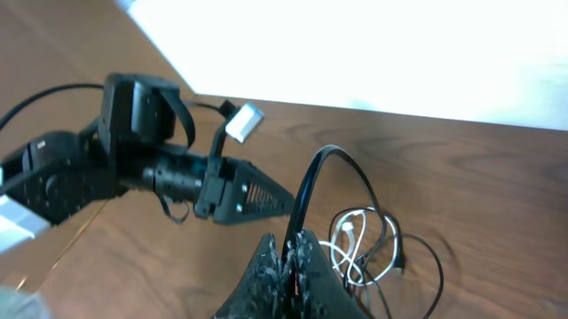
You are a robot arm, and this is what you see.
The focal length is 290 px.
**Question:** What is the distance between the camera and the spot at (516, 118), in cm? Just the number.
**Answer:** 53.3

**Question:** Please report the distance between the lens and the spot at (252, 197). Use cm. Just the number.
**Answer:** 30.3

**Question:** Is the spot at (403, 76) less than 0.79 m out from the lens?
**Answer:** Yes

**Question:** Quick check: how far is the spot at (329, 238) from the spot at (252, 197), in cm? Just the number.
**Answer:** 31.7

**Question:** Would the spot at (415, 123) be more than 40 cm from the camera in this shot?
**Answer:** Yes

